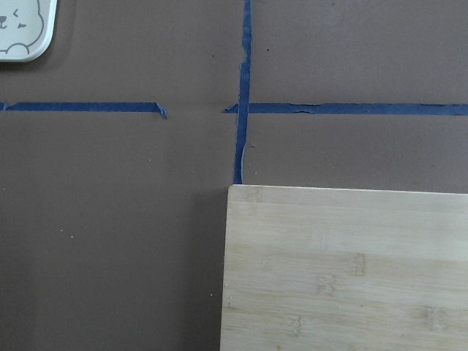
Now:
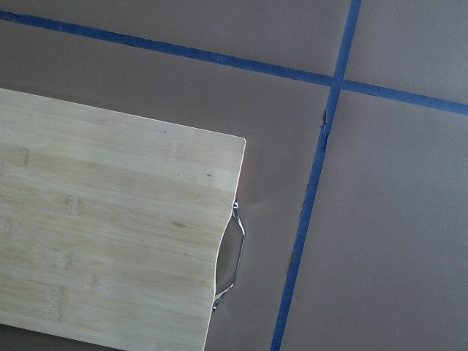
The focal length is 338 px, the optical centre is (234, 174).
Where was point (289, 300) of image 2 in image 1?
out of view
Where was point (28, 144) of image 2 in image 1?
[363, 248]
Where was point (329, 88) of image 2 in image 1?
out of view
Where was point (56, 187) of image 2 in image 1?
[408, 298]
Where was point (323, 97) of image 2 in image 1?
out of view
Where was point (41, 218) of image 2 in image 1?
[395, 339]
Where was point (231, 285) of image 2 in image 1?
out of view
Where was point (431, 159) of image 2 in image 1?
out of view
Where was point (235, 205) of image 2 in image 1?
out of view
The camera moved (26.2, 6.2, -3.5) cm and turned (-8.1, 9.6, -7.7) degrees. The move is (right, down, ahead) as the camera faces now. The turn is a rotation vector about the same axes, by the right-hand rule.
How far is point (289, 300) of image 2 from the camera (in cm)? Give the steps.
In image 1: out of view, so can't triangulate
Depth ≈ 36.2 cm
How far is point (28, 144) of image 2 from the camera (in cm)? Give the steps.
In image 1: (363, 248)
Lens distortion: small
Corrected for the turn = (363, 248) rotated by (8.1, -9.6, 7.7) degrees = (292, 209)
Disparity in x = 292 - 28 = 264 px
Pixels from centre = 292 - 234 = 58 px
Depth = (focal length × move right - pixels from centre × move ahead) / disparity = (338 × 26.2 - 58 × (-3.5)) / 264 = (8855.6 - (-203)) / 264 = 9058.6 / 264 = 34.3 cm
